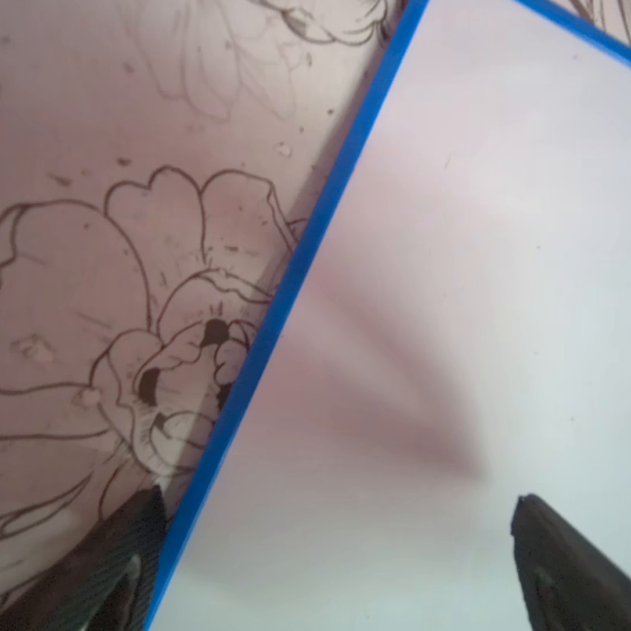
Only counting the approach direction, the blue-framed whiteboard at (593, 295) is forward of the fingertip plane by 0.042 m.
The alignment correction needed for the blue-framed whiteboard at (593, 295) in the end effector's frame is 0.076 m right and 0.035 m up.
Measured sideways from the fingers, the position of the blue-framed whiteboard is 0.076 m right.
